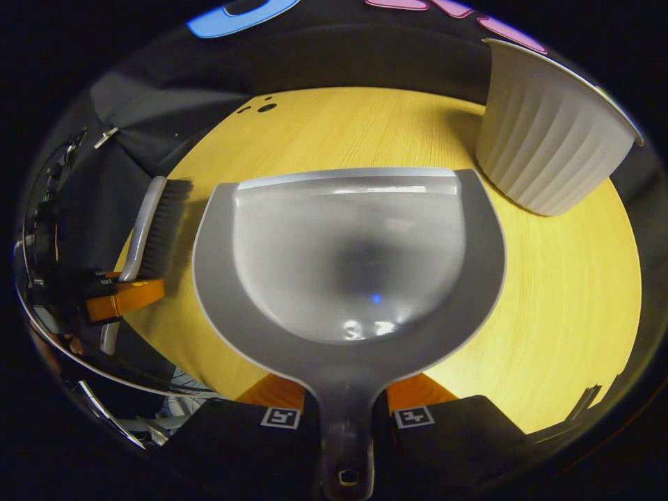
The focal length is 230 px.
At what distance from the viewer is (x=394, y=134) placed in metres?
0.264

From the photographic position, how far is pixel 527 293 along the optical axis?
0.479 ft

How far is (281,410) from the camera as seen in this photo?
62 mm

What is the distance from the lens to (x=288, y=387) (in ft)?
0.283

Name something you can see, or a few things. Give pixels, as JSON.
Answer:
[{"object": "bin", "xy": [549, 132]}, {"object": "seemingly empty dustpan", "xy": [347, 257]}]

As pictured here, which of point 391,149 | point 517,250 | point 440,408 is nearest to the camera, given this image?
point 440,408

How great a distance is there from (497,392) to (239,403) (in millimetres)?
202

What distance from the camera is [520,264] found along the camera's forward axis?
0.159 m

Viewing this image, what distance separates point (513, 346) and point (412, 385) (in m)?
0.133

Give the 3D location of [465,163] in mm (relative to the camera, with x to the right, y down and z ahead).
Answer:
(163, -125, 224)

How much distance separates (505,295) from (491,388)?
98mm

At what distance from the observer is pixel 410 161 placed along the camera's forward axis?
0.238 meters

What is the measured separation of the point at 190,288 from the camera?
22.2cm

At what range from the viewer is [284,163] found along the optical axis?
27.4 cm

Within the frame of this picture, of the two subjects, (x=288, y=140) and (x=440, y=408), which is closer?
(x=440, y=408)

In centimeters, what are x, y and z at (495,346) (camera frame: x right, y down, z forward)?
(13.7, 9.2, 13.6)

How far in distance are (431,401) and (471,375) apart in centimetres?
10.8

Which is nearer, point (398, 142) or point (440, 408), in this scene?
point (440, 408)
